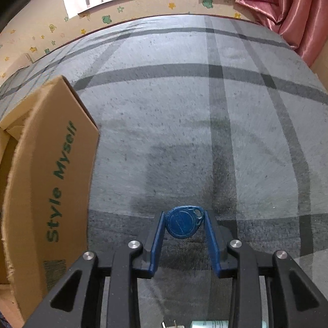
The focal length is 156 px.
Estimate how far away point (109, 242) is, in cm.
15.0
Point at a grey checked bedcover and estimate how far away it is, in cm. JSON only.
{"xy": [213, 139], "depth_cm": 19.5}
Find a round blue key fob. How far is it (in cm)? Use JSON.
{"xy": [184, 222], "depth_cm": 11.9}
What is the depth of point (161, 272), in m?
0.139
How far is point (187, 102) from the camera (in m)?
0.221
